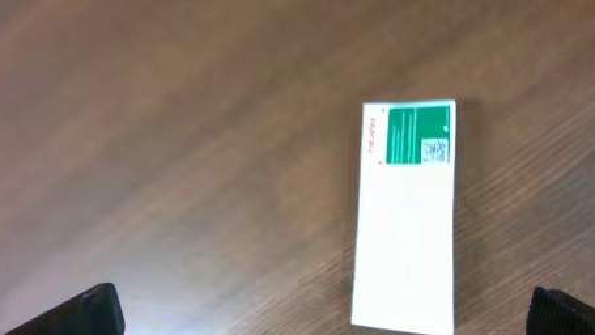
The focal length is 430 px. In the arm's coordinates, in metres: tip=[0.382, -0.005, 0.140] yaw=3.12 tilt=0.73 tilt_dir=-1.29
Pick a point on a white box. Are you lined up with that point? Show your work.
White box: at (402, 296)
Where the gripper would land, going straight down: (402, 283)
Offset right in the picture: about -0.001 m
Offset up in the picture: about -0.006 m
Picture right, in the arm's axes = (cos(yaw), sin(yaw)) = (cos(3.12), sin(3.12)) = (-1.000, 0.022)
Picture up, in the arm's axes = (-sin(yaw), cos(yaw)) = (-0.022, -1.000)
Move = offset right * picture right + offset up * picture up = -0.001 * (-1.000, 0.022) + (-0.006) * (-0.022, -1.000) = (0.001, 0.006) m
New position = tip + move = (0.382, -0.005) + (0.001, 0.006) = (0.383, 0.001) m
Length of the move = sqrt(0.001^2 + 0.006^2) = 0.006 m
Lined up (within 0.02 m)? 0.006 < 0.02, so yes
